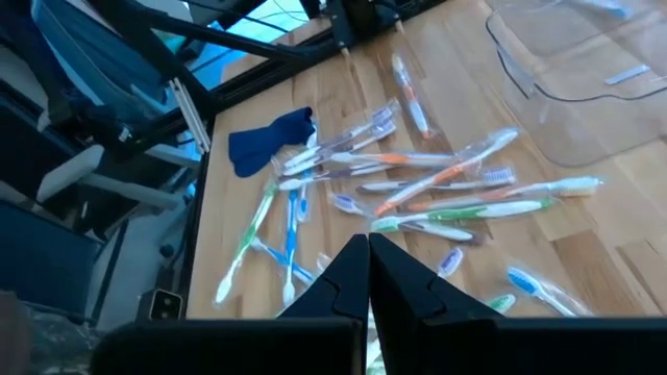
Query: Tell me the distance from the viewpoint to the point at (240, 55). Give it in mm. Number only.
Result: 822
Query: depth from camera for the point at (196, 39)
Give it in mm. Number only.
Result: 600
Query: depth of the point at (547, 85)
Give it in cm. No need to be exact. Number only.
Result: 41
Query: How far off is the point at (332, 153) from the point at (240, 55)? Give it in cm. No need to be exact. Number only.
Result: 49
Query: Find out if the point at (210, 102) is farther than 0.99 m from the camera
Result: no
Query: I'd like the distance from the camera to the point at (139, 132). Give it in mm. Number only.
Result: 791
